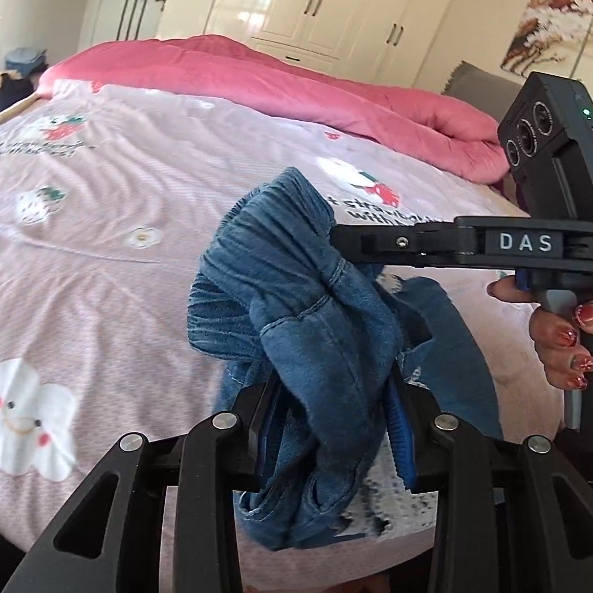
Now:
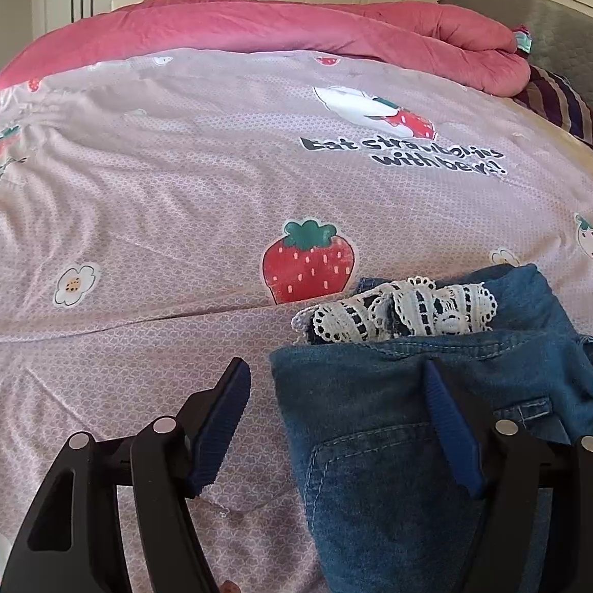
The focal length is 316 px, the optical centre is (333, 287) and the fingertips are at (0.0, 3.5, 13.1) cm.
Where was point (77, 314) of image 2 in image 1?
[144, 252]
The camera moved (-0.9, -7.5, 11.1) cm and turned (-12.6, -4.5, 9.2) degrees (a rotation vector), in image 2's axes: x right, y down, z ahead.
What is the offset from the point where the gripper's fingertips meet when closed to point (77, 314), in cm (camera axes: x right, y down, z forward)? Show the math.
Match in image 1: (144, 252)
Lens distortion: too large to triangulate
Depth ~ 13.7 cm
Right of the camera ~ -14.8 cm
Down from the camera ~ 1.6 cm
Offset = (right, down, depth) - fingertips = (-14.8, 1.6, 13.7) - (0.0, 3.5, 13.1) = (-14.8, -1.9, 0.6) cm
Between the fingers? no
